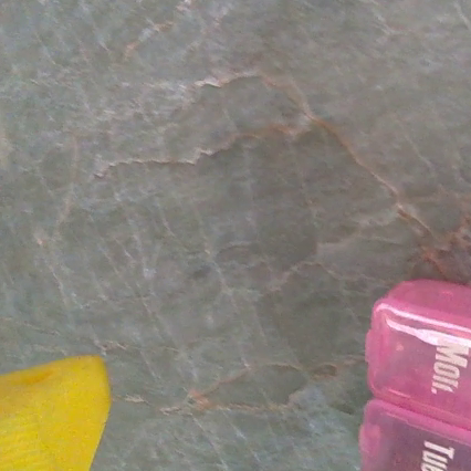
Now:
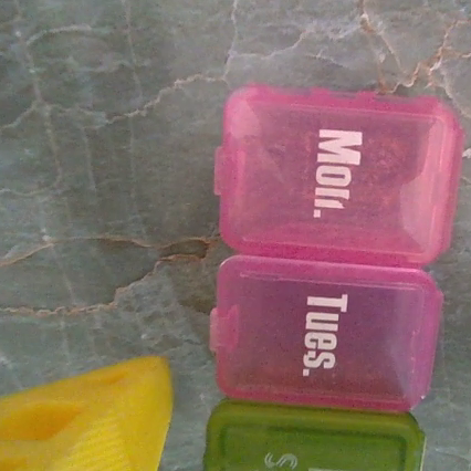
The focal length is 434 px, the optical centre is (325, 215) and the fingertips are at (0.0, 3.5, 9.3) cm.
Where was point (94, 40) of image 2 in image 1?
[243, 249]
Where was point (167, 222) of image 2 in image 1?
[307, 354]
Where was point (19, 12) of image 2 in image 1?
[205, 240]
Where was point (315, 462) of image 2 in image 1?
out of view
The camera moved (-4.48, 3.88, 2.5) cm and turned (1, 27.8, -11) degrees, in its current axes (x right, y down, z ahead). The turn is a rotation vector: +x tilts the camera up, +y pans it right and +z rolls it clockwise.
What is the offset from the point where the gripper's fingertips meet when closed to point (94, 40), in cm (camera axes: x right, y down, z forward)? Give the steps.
Same point in image 1: (243, 249)
Lens distortion: small
Corrected for the turn = (243, 249) rotated by (-1, -27.8, 11) degrees = (-27, 222)
Shift in y = 222 - 40 = 182 px
Pixels from centre = 222 - 215 = 7 px
Depth = (focal length * move down - pixels from centre * move ahead) / shift = (434 * 3.88 - 7 * 2.5) / 182 = (1683.92 - 17.5) / 182 = 1666.42 / 182 = 9.2 cm
Right of the camera = (x - centre x) * depth / focal length = (94 - 325) * 9.2 / 434 = -4.9 cm
Down from the camera = (y - centre y) * depth / focal length = (40 - 215) * 9.2 / 434 = -3.7 cm
Offset = (right, down, depth) - fingertips = (-4.9, -3.7, 9.2) - (0.0, 3.5, 9.3) = (-4.9, -7.2, -0.1) cm
Is that point where the fingertips would close? no
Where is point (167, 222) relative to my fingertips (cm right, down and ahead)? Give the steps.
Same point in image 1: (307, 354)
Lens distortion: small
Corrected for the turn = (307, 354) rotated by (-1, -27.8, 11) degrees = (38, 358)
Shift in y = 358 - 222 = 136 px
Pixels from centre = 358 - 215 = 143 px
Depth = (focal length * move down - pixels from centre * move ahead) / shift = (434 * 3.88 - 143 * 2.5) / 136 = (1683.92 - 357.5) / 136 = 1326.42 / 136 = 9.8 cm
Right of the camera = (x - centre x) * depth / focal length = (167 - 325) * 9.8 / 434 = -3.6 cm
Down from the camera = (y - centre y) * depth / focal length = (222 - 215) * 9.8 / 434 = 0.2 cm
Offset = (right, down, depth) - fingertips = (-3.6, 0.2, 9.8) - (0.0, 3.5, 9.3) = (-3.6, -3.3, 0.5) cm
Is that point where the fingertips would close? no
